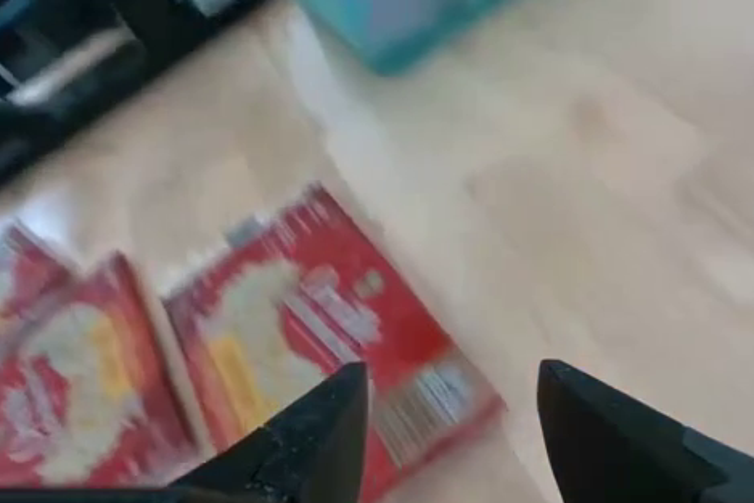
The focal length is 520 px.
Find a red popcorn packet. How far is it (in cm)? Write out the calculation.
Pixel: (299, 306)
Edge pixels: (217, 448), (409, 289)
Size in the image = sqrt((409 - 217)**2 + (448 - 289)**2) = 249 px
Actual size ~ 10.3 cm
Depth = focal length * actual size / size in the image = 520 * 10.3 / 249 = 21.5 cm
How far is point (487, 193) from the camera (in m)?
0.245
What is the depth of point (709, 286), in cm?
18.4
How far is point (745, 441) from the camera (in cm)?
15.6
